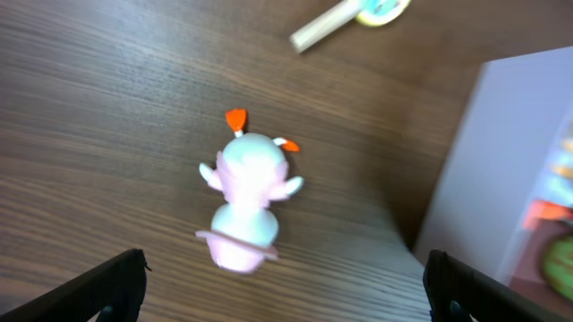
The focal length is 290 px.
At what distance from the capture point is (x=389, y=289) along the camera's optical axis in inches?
11.32

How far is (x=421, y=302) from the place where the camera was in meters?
0.294

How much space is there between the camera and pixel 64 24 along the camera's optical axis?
0.708 ft

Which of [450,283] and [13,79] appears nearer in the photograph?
[450,283]

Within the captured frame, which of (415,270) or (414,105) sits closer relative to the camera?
(414,105)

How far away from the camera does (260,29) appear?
23.0 cm

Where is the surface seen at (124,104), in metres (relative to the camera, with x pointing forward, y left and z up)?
(0.230, 0.130, 0.046)

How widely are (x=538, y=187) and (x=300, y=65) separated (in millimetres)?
185

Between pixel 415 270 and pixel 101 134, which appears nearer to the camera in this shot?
pixel 101 134

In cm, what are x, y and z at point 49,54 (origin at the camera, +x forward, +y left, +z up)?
(21.8, 18.1, 8.2)

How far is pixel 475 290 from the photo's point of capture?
0.070 meters

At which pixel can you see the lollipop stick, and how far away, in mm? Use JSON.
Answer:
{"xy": [327, 22], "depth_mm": 221}

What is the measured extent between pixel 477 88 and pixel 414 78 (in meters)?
0.058

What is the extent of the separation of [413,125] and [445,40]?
0.076 meters

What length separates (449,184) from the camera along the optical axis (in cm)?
25.7

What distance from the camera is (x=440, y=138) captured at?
10.34 inches

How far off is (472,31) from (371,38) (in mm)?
90

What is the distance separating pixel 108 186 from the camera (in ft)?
0.793
